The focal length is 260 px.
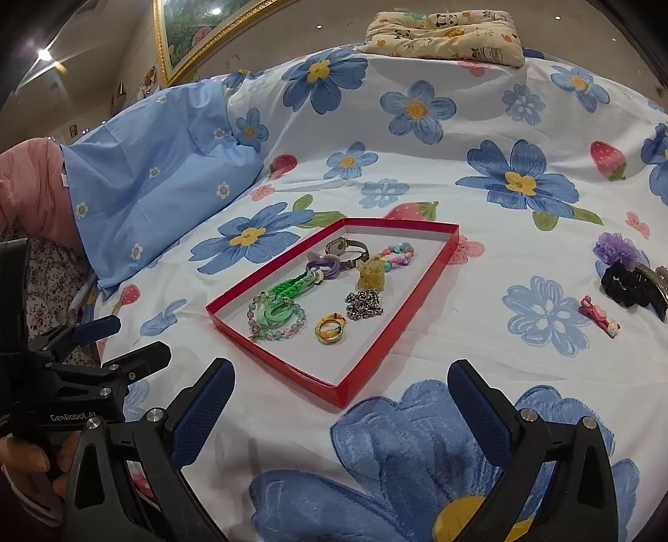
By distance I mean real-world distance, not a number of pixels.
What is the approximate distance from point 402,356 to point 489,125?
0.567 metres

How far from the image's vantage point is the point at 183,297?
34.3 cm

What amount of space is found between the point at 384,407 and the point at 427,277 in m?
0.138

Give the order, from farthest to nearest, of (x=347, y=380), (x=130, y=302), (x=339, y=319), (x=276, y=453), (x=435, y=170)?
(x=435, y=170) → (x=130, y=302) → (x=339, y=319) → (x=347, y=380) → (x=276, y=453)

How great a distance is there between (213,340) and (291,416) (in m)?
0.122

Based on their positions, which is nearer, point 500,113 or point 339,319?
point 339,319

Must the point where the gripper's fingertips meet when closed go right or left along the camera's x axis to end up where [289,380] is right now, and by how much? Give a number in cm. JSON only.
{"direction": "left", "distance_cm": 4.1}

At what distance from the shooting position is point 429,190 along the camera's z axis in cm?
46.5

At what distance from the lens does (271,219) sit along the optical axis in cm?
55.4

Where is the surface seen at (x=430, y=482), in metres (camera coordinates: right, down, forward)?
(0.049, 0.107, 0.103)

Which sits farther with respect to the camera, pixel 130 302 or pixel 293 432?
pixel 130 302

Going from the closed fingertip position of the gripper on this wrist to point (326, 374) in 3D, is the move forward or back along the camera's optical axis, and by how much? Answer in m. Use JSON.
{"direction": "forward", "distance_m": 0.073}

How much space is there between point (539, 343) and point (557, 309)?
5.9 cm

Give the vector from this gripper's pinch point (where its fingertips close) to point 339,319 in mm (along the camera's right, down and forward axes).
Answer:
(-1, -3, 126)

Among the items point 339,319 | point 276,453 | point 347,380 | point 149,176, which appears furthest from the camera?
point 149,176

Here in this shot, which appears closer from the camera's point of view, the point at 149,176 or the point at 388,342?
the point at 388,342

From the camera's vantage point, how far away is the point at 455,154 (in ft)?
1.625

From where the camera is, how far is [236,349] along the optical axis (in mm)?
227

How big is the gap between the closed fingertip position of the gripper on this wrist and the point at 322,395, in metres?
0.061

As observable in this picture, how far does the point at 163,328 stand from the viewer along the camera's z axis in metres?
0.242

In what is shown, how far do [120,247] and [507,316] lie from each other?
831 mm

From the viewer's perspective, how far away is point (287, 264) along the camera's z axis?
36.8cm

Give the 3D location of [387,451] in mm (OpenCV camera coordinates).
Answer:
(26, 91, 119)

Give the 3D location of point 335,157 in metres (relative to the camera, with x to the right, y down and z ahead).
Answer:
(-0.012, -0.347, 0.634)

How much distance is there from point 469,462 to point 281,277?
1.000ft

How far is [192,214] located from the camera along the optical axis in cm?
61.5

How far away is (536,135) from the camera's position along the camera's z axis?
1.242ft
